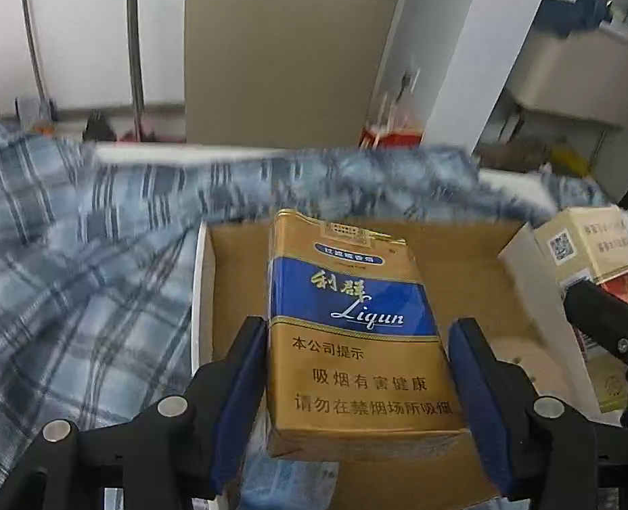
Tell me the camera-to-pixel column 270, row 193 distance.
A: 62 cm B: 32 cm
B
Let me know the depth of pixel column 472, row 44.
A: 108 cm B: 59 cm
A
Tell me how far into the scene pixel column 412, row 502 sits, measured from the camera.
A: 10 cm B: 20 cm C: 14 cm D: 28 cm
B
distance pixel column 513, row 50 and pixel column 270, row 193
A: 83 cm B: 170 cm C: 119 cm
C
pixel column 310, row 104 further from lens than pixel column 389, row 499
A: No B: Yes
B
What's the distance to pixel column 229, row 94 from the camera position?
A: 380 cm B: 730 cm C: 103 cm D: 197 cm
C
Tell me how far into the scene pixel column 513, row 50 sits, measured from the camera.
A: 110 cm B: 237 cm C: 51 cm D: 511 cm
A
